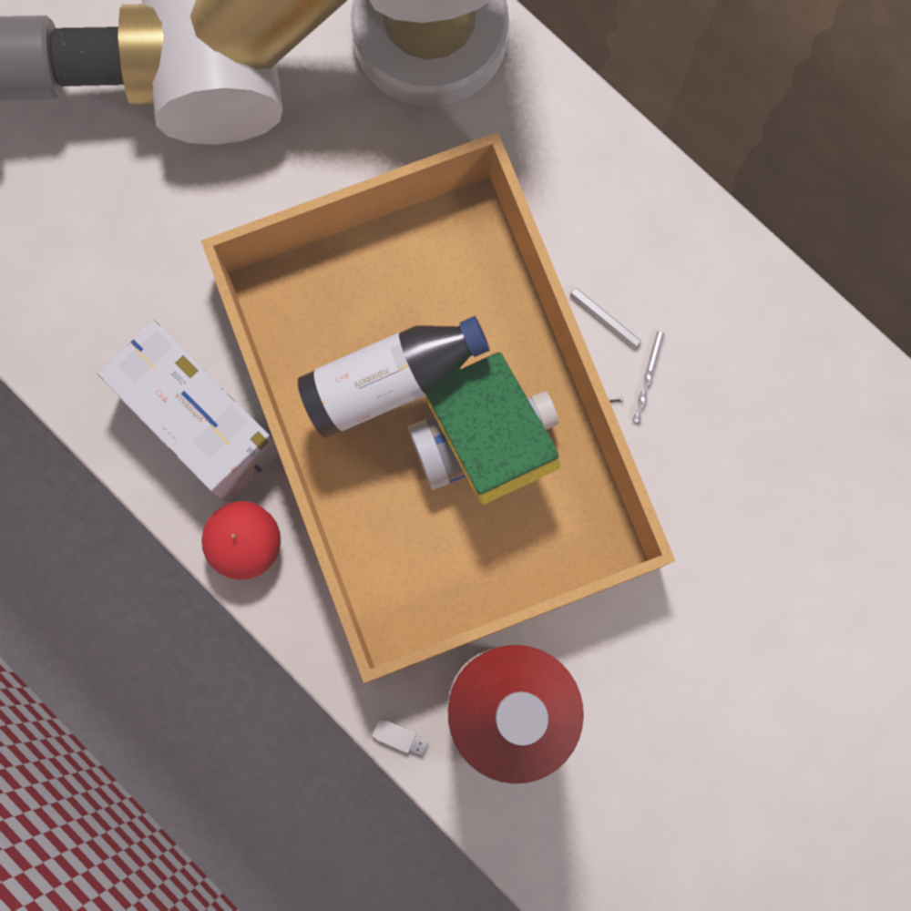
How far are the point at column 632, row 802 and the bottle at column 388, row 373 from each other? 15.8 in
How far from the camera would you say the point at column 61, row 901 is? 47.6 in
How far does the camera sit from the bottle at column 388, row 373? 38.3 in
What depth does the camera see the point at column 814, row 886 at? 40.2 in
